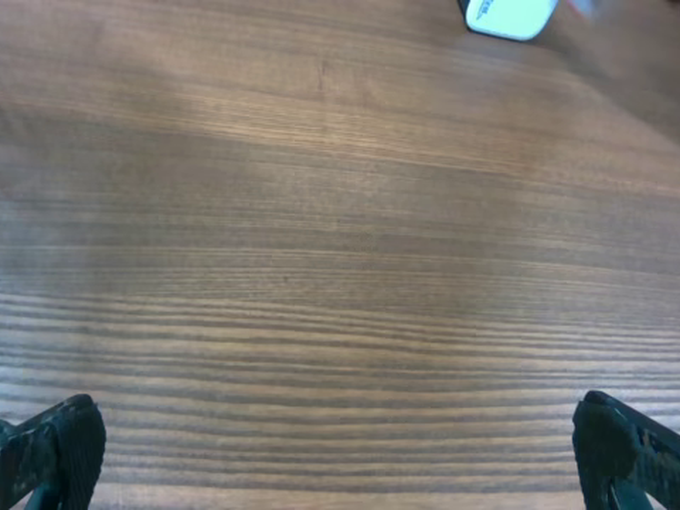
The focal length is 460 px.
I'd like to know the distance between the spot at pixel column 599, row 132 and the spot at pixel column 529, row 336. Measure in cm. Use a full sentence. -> The actual distance between the spot at pixel column 599, row 132 and the spot at pixel column 529, row 336 is close to 24.9cm.
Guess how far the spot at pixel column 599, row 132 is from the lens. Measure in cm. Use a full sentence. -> Seen from the camera, the spot at pixel column 599, row 132 lies at a depth of 42.4cm.
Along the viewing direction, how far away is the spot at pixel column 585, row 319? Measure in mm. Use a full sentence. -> Seen from the camera, the spot at pixel column 585, row 319 lies at a depth of 303mm.
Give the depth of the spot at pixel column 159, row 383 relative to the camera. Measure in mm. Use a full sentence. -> The spot at pixel column 159, row 383 has a depth from the camera of 217mm.
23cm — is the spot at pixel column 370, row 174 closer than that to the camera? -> no
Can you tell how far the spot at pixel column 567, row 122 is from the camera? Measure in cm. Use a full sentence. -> In this image, the depth of the spot at pixel column 567, row 122 is roughly 41.7cm.
